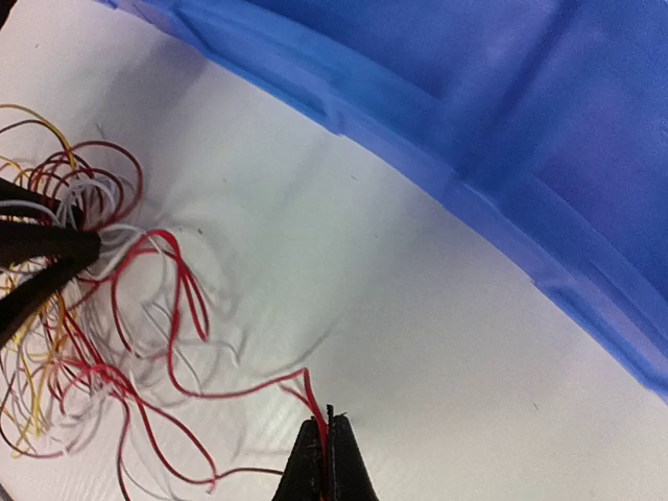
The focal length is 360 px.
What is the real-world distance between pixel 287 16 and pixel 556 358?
19.8 centimetres

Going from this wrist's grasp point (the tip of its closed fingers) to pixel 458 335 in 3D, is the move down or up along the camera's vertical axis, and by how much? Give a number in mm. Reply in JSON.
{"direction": "up", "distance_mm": 19}

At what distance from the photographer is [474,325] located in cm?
13.0

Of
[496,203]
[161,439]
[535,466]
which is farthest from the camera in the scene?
[161,439]

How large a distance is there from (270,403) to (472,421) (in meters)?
0.084

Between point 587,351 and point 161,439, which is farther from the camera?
point 161,439

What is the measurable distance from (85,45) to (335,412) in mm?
267

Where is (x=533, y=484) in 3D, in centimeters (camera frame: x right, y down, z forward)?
(9.3, 10.5, 11.9)

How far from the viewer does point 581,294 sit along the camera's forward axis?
0.085 metres

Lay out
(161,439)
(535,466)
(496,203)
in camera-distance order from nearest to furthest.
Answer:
(496,203) → (535,466) → (161,439)

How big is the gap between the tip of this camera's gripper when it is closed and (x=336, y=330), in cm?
5.0

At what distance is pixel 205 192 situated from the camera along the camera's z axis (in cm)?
15.1

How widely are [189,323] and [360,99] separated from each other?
0.116m

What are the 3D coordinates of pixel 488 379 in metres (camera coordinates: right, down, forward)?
(0.065, 0.051, 0.127)

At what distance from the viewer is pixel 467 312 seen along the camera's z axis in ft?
0.430

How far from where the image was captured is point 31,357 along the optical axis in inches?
6.44

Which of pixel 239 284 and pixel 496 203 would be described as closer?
pixel 496 203

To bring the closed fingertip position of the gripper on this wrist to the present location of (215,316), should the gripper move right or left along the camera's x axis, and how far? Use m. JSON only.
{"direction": "left", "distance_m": 0.047}

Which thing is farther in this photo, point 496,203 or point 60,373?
point 60,373

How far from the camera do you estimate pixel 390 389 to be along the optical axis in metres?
0.133

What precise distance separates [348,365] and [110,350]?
0.119 meters

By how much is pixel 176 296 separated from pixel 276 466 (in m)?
0.087

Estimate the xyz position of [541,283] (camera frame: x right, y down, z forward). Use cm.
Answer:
(7.0, 1.1, 10.3)

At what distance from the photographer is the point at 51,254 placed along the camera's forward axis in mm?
120

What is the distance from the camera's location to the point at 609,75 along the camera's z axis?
0.407ft

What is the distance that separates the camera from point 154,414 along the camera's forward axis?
14.8 cm

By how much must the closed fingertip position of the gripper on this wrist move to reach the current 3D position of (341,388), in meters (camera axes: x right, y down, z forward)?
(0.007, 0.003, 0.043)
